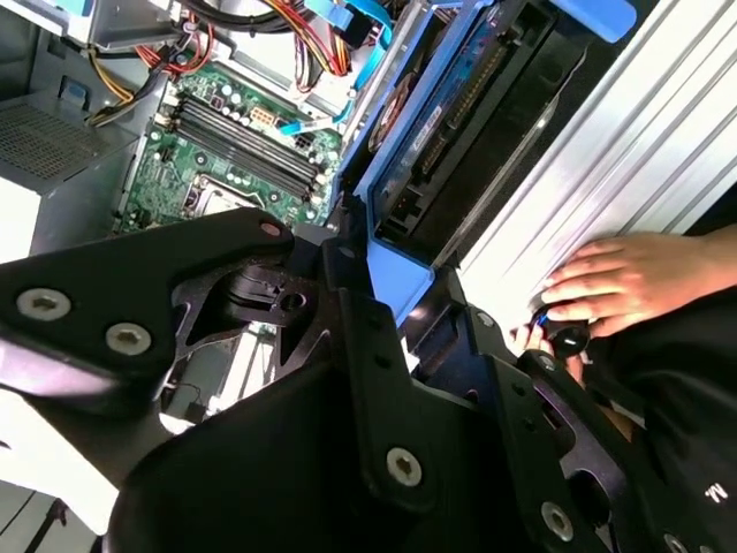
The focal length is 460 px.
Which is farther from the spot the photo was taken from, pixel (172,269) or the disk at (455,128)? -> the disk at (455,128)
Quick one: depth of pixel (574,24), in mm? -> 116 mm
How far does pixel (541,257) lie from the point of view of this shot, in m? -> 0.499 m
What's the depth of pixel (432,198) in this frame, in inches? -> 5.4 in
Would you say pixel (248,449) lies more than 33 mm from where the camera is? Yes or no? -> yes
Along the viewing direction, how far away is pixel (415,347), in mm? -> 136 mm
